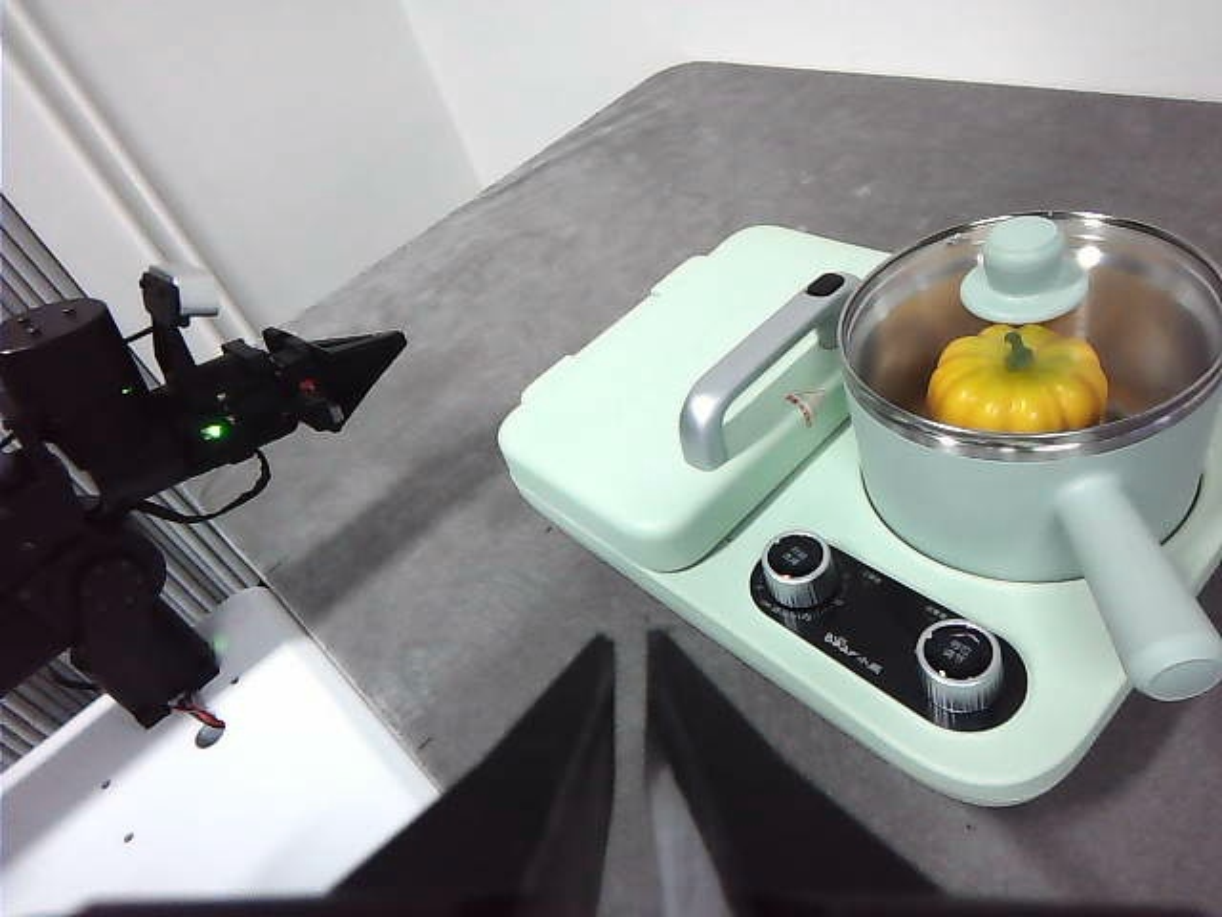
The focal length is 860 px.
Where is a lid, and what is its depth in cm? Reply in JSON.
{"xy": [1110, 291], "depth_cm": 40.2}
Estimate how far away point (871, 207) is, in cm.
74.2
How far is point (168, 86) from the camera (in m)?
1.31
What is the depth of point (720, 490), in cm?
44.3
